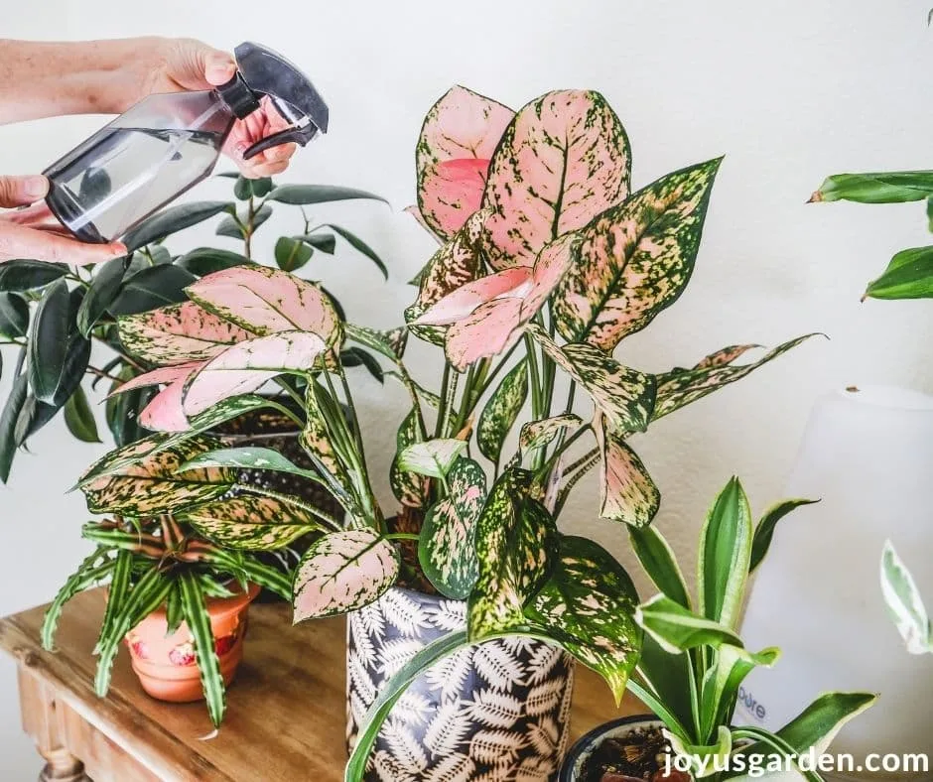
Q: For this image, is the surface at [773, 130] less than 100cm away from the camera?
A: yes
Q: How far into the scene is the pink leaf at [554, 174], counting from the camera, in centimeters? Round it.
A: 59
Q: What's the z-distance of the surface at [149, 633] from the camera, in centimeters? Round it.
A: 81
Q: between the terracotta pot at [179, 650] and the black spray nozzle at [279, 91] which is further from camera
A: terracotta pot
Q: Which of the surface at [488, 16] and the surface at [623, 415] is the camera farther from?
A: surface at [488, 16]
Q: Find the real distance, not the image one, between the pink leaf at [554, 174] and the black spray nozzle at [279, 91]. Measure in centimeters. Round it.
A: 20
Q: How far is the terracotta pot at [179, 650] away from the surface at [488, 16], in centimeters? Round it.
A: 59
